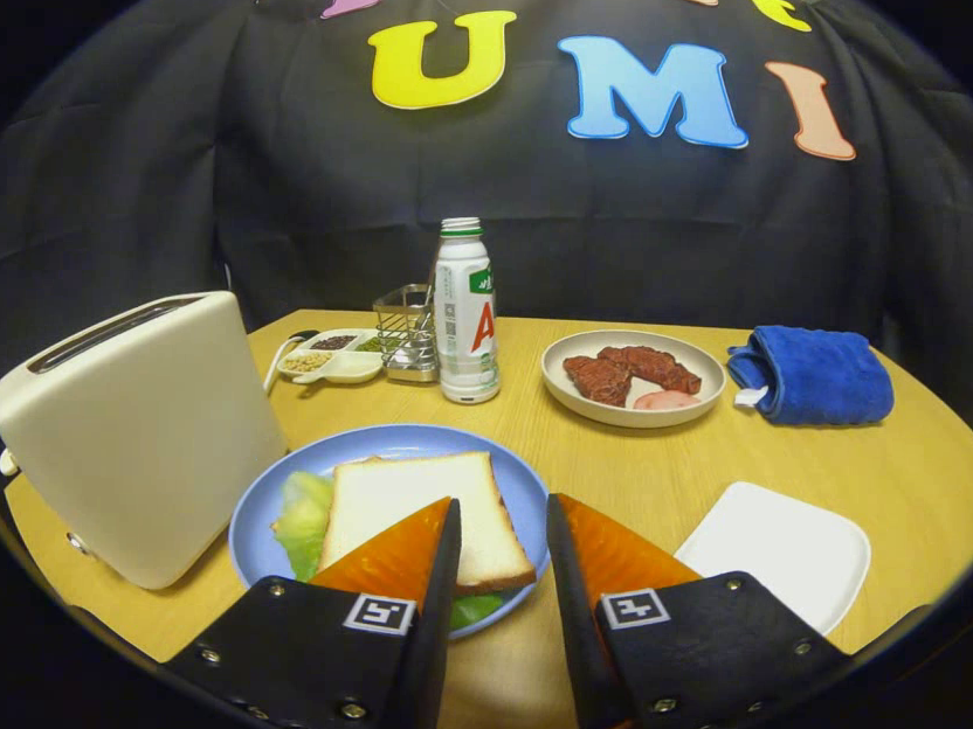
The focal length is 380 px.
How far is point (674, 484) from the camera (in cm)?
24.1
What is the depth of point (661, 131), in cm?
53.5
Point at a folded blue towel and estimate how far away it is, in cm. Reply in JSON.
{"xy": [812, 374], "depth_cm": 27.7}
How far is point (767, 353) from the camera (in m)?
0.33
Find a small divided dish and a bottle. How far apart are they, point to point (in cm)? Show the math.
Small divided dish: pixel (330, 360), depth ≈ 42.2 cm
Bottle: pixel (466, 312), depth ≈ 34.0 cm
Offset across the image ≈ 18.5 cm
Depth offset = 42.2 - 34.0 = 8.2 cm
Straight-line distance = sqrt(offset across the image^2 + depth offset^2) = sqrt(18.5^2 + 8.2^2) = 20.2 cm
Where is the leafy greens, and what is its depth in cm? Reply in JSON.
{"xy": [304, 516], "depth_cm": 17.0}
